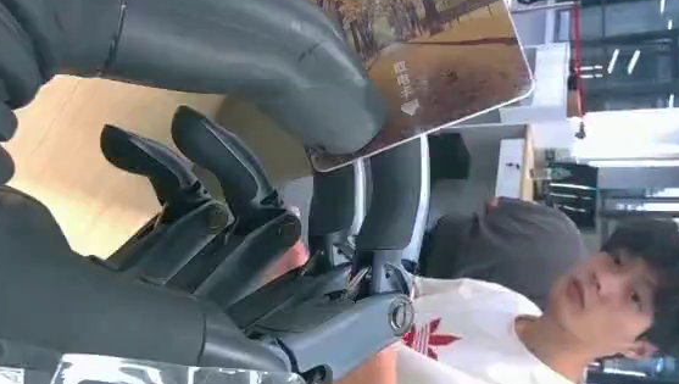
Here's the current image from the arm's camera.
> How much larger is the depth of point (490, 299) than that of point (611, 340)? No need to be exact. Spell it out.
Nineteen centimetres.
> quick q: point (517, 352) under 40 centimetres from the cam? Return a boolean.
False
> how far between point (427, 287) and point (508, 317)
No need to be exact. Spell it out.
Twenty-one centimetres.
